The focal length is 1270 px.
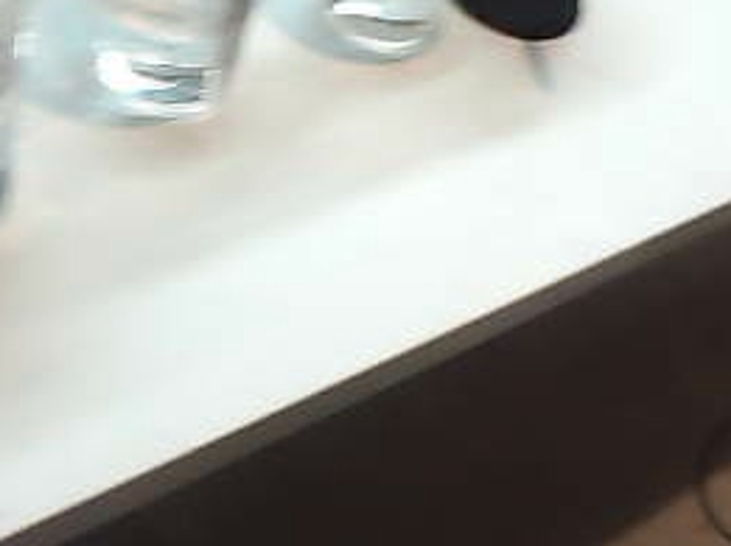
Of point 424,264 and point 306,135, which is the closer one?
point 424,264

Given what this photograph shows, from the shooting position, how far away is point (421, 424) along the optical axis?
1.499 meters

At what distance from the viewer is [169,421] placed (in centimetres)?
51.2

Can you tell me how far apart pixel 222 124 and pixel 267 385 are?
14.8 cm

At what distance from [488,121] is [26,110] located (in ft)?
0.721

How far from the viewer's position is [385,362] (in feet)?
1.807

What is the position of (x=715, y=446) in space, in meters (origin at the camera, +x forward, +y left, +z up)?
(1.560, -0.439, -0.221)

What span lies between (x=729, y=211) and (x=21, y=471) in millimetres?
382

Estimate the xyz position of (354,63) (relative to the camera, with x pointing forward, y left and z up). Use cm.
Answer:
(66.8, 0.5, 10.9)

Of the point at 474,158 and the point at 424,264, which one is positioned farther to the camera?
the point at 474,158

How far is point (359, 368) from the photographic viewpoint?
0.545 m

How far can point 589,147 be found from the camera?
665mm

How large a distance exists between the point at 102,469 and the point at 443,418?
40.87 inches

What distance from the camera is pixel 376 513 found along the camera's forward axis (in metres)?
1.413

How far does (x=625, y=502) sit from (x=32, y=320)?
107.6cm

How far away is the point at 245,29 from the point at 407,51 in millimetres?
107

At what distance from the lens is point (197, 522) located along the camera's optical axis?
4.486 feet

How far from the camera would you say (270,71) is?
64.9cm

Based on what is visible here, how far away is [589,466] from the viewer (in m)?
1.504

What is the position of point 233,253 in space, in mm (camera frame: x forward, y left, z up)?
(572, 56, 8)
